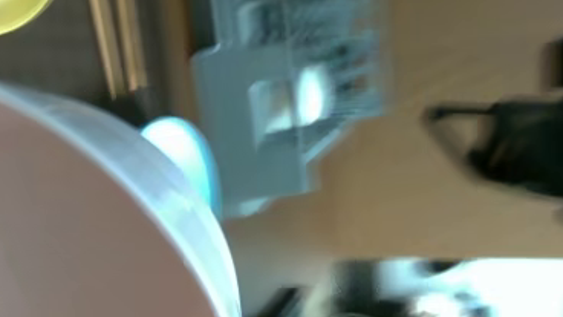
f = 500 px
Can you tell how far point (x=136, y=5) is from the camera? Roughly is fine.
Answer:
39 cm
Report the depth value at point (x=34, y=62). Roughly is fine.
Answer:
29 cm
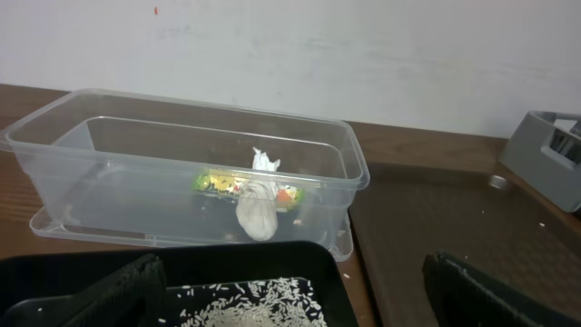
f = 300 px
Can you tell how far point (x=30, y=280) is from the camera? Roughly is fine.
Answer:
22 cm
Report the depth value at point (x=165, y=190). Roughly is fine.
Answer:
26 cm
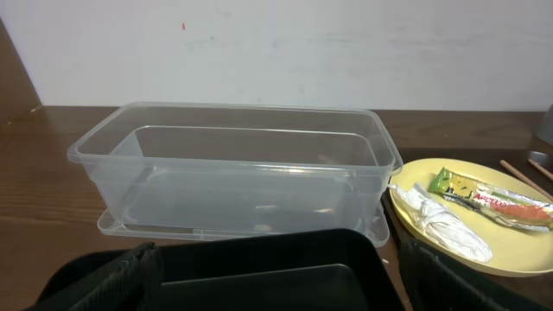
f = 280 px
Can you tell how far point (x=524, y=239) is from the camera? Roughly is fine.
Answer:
30 cm
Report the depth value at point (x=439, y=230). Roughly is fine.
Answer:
29 cm
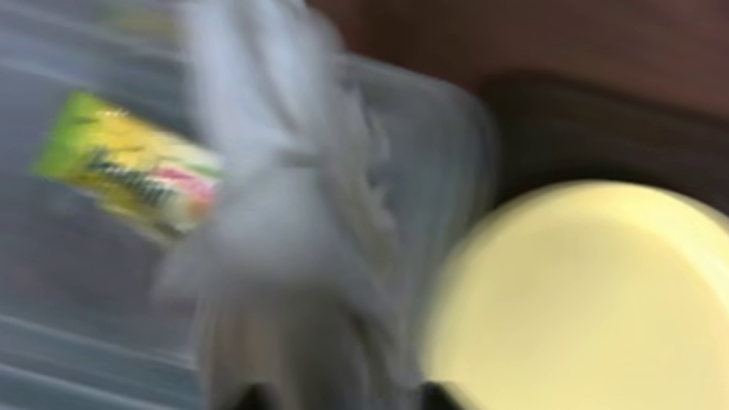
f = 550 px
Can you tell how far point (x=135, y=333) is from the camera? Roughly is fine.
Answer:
24 cm
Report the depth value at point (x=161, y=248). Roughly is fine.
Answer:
25 cm
